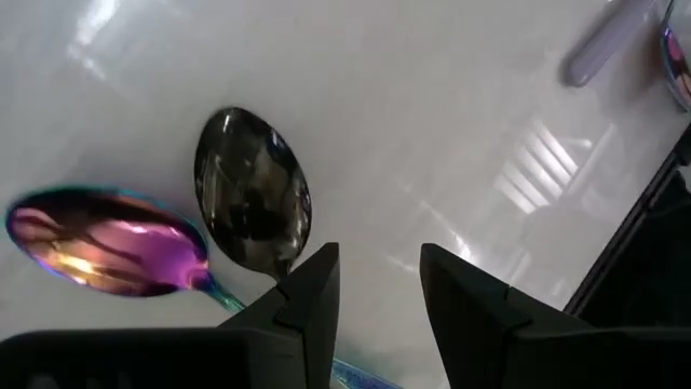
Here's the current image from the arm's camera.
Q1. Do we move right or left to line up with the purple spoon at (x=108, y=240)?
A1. left

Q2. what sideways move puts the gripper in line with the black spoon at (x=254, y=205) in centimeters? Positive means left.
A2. 5.5

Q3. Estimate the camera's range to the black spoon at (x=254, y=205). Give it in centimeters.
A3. 16.4

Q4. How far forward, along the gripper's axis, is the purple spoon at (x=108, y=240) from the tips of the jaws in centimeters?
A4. 3.3

